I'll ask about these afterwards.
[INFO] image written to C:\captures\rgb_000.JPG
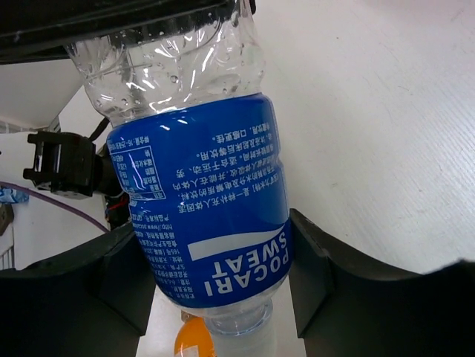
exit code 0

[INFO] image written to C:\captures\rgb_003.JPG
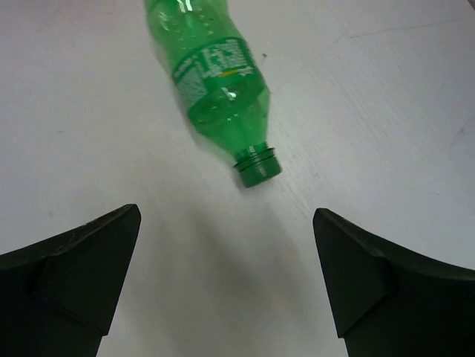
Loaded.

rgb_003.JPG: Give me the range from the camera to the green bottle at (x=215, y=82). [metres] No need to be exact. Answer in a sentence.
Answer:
The camera is separated from the green bottle at (x=215, y=82) by 0.18 m.
